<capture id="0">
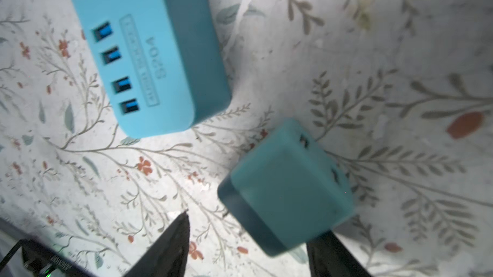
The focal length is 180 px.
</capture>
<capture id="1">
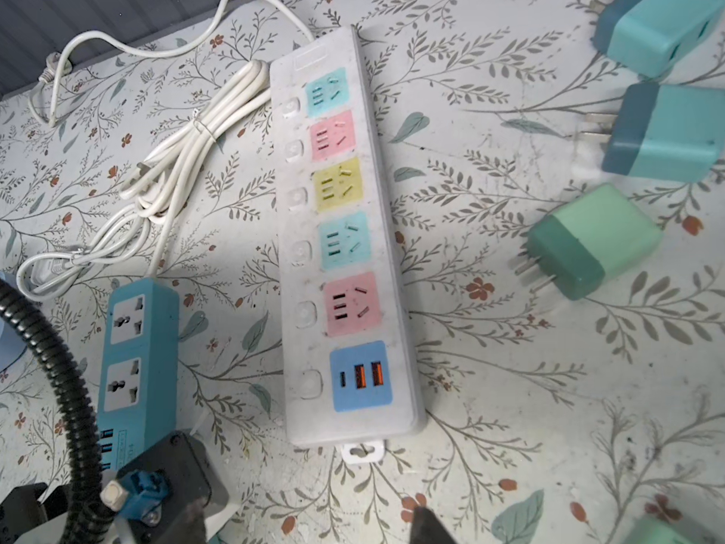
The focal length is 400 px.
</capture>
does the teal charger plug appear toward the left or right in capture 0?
left
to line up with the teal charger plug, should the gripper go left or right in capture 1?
right
